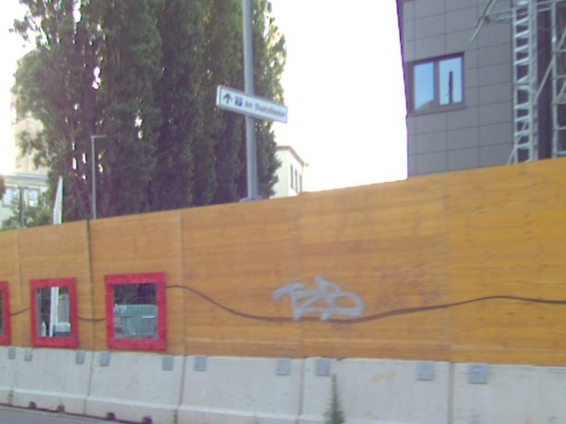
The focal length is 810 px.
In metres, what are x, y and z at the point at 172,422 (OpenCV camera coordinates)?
(-1.52, 2.83, 10.88)

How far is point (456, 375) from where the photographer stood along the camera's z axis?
8.70 m

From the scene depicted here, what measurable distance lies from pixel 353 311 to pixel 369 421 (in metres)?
1.26

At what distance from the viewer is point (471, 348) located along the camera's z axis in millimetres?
8658

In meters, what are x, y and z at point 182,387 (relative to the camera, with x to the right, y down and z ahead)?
(-1.40, 2.37, 10.99)

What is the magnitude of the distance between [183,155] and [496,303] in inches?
1349

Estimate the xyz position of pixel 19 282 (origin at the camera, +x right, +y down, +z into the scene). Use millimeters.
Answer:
(-4567, 1175, 13642)

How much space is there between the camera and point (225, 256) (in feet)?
35.4

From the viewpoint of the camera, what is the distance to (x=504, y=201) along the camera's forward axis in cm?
848

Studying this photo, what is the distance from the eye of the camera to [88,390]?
12149mm

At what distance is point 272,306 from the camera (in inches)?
406

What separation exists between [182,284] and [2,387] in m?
4.73

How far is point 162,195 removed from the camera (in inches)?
1896

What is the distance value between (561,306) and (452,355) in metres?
1.29

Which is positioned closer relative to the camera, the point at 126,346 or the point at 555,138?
the point at 126,346

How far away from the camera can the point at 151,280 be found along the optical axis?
11.5 meters

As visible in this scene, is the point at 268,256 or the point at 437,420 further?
the point at 268,256

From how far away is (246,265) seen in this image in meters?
10.6

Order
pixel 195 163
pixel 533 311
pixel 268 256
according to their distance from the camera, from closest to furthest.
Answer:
pixel 533 311, pixel 268 256, pixel 195 163

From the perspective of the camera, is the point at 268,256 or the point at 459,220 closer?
the point at 459,220

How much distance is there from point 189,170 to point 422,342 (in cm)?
3538

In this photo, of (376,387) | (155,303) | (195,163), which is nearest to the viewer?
(376,387)

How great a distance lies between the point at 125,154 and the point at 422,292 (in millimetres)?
28679
